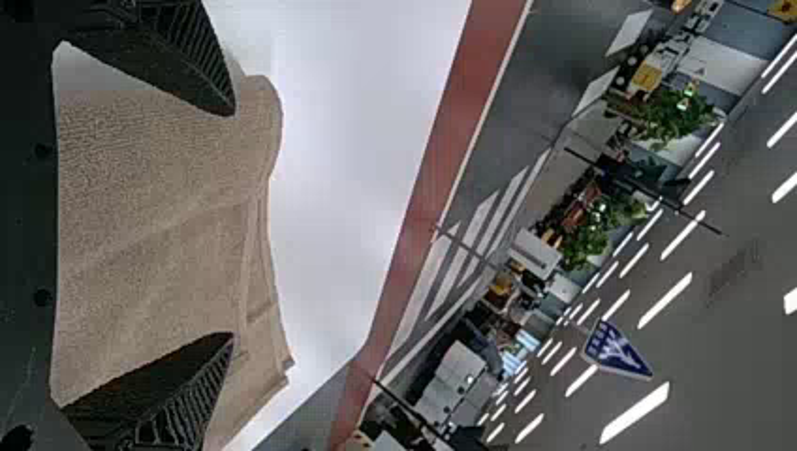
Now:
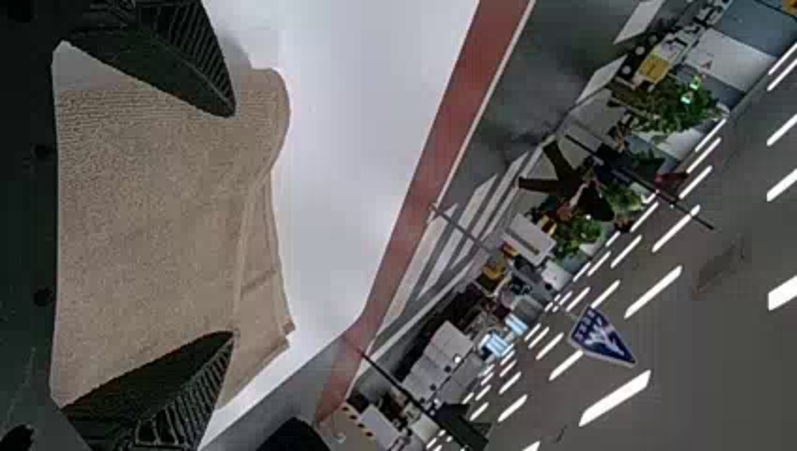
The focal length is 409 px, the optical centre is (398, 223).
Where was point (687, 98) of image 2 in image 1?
[682, 105]
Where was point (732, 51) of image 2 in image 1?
[724, 57]
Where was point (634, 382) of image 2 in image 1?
[653, 395]
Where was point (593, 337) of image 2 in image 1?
[606, 350]
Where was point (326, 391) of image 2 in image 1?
[336, 421]
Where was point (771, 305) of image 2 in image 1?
[788, 308]
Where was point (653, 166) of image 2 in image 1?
[654, 173]
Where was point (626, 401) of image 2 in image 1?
[646, 415]
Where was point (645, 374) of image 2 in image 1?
[664, 387]
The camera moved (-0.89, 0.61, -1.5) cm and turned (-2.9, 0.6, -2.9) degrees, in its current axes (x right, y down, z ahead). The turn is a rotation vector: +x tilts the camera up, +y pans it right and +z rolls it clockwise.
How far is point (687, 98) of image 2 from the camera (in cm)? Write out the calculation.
Same point in image 1: (682, 105)
Lens distortion: small
Corrected for the turn = (682, 105) rotated by (2.9, -0.6, 2.9) degrees = (686, 98)
Parallax in x = 686 - 687 = -1 px, too small to triangulate
Depth by eye ~ 767.3 cm
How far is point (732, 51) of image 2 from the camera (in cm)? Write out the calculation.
Same point in image 1: (724, 57)
Lens distortion: small
Corrected for the turn = (724, 57) rotated by (2.9, -0.6, 2.9) degrees = (732, 51)
Parallax in x = 732 - 732 = 0 px, too small to triangulate
Depth by eye ~ 1189.7 cm
